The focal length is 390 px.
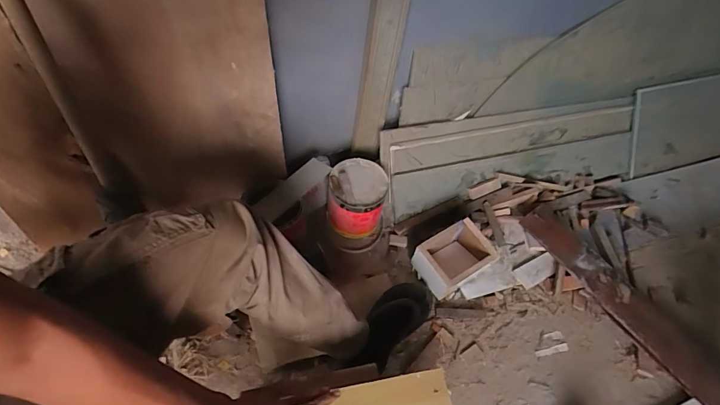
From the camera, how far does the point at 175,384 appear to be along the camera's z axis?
1.403 feet

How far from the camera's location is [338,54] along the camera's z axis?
93.2 centimetres

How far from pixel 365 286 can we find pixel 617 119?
3.267 feet

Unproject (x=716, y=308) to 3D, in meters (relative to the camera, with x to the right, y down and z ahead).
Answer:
(0.970, 0.288, 1.057)

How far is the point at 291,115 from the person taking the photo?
1.068m

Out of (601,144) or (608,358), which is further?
(601,144)

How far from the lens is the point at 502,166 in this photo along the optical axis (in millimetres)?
1161

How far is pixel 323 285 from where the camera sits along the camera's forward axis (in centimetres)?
68.2

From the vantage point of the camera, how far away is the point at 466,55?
1015 millimetres

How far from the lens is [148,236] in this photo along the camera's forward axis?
467 mm

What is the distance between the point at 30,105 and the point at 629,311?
1341 millimetres

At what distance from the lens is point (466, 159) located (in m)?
1.119

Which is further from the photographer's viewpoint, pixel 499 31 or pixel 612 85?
pixel 612 85

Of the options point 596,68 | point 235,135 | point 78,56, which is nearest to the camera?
point 78,56

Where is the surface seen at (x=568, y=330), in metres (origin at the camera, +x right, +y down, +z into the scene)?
(0.519, 0.319, 0.970)

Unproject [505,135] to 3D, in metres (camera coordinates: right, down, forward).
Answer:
(0.430, -0.199, 1.148)

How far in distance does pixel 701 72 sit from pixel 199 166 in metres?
1.556

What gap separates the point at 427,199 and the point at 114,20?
2.672 ft

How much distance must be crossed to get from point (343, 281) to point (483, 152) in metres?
0.553

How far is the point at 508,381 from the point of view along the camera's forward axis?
88.1 cm

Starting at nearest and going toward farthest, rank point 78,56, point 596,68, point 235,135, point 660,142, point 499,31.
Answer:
point 78,56
point 235,135
point 499,31
point 596,68
point 660,142

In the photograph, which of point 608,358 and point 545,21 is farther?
point 545,21

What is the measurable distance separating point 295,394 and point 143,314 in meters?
0.240
